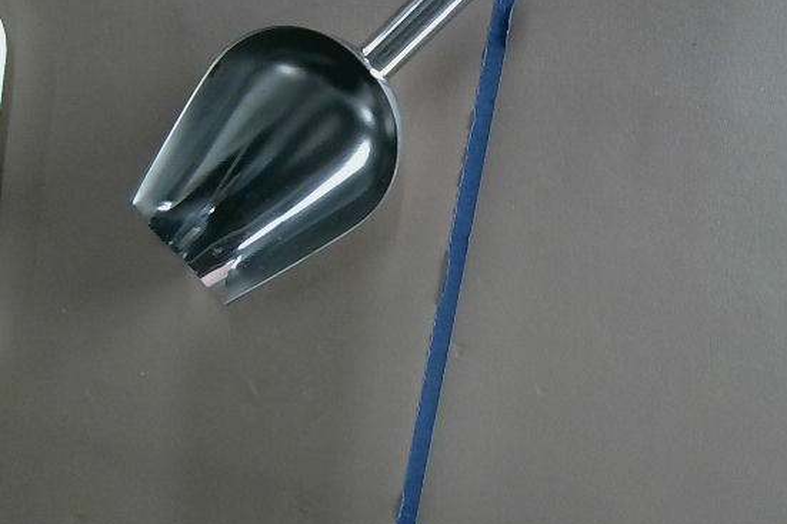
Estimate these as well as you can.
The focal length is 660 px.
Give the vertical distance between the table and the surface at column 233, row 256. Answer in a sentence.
Its height is 2 cm.
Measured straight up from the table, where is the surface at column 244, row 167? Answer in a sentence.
Its height is 3 cm.
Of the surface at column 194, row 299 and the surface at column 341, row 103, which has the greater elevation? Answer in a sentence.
The surface at column 341, row 103 is higher.
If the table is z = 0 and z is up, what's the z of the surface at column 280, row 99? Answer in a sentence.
Its height is 3 cm.
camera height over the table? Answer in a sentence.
It's 34 cm up.
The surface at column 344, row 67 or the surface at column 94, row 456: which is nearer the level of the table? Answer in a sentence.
The surface at column 94, row 456 is lower.
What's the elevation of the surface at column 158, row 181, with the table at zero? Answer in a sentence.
Its height is 2 cm.
